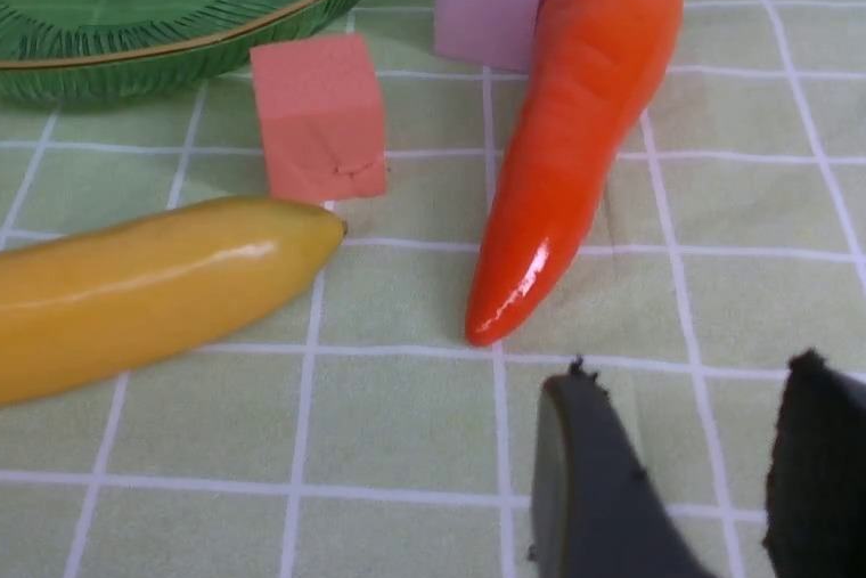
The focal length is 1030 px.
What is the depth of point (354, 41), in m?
0.31
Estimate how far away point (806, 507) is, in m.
0.10
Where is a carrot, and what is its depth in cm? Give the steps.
Position in the image: (611, 8)
Edge pixels: (534, 39), (658, 85)
Size in the image = √((658 − 534)² + (85 − 39)²) = 132 px
True size ≈ 3.9 cm
Distance = focal length × true size ÷ size in the image = 1030 × 3.9 ÷ 132 = 30.4 cm
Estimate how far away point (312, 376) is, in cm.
26.7
